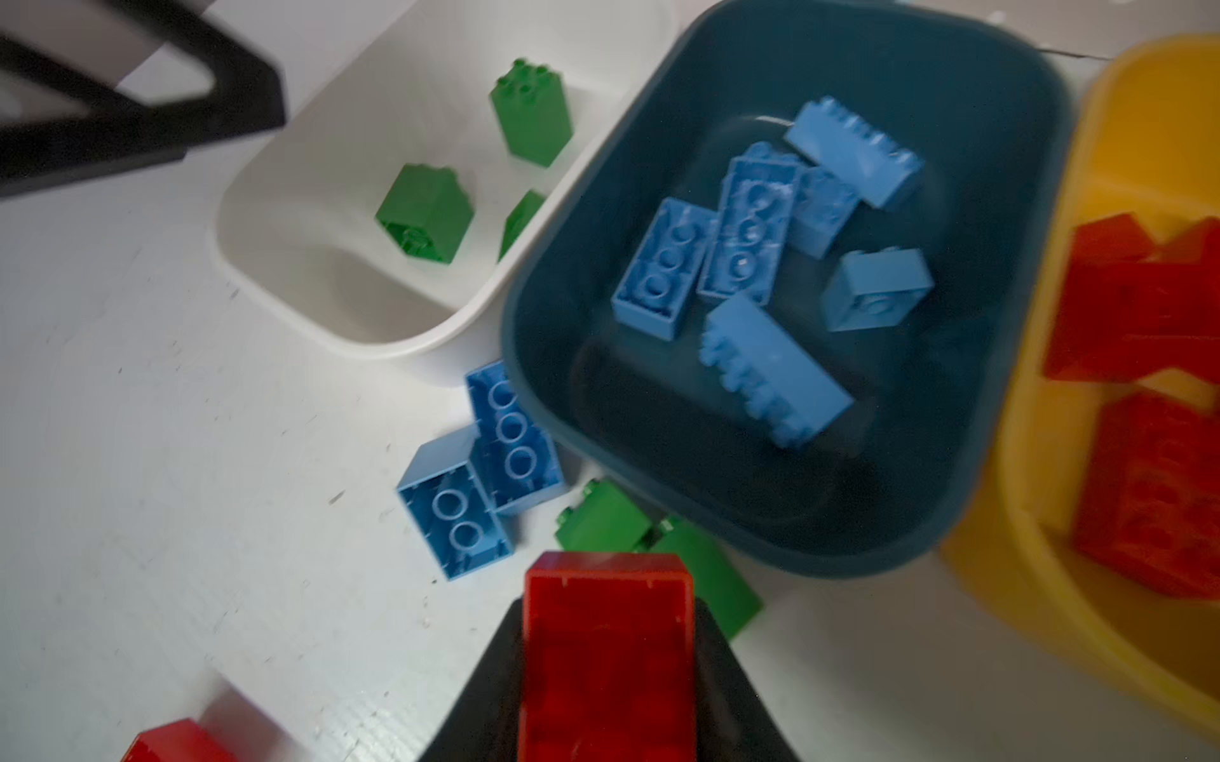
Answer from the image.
[request] If the screen darkens row by row starting at the top, which of the green lego located at (527, 96) or the blue lego located at (794, 395) goes dark first?
[reply] the green lego
[request] Suppose the blue lego located at (794, 395) is centered in the frame; which way should the camera turn to center the green lego located at (527, 96) instead, right or left?
[reply] left
[request] To drag a selection box from the center of the blue lego located at (794, 395) to the center of the green lego located at (527, 96) in top-origin pixel coordinates, would the y displacement be negative or positive?
[reply] negative
[request] Suppose something hits the blue lego located at (794, 395) on the side opposite the green lego located at (527, 96). Does the blue lego located at (794, 395) move right or left in the image?
[reply] left
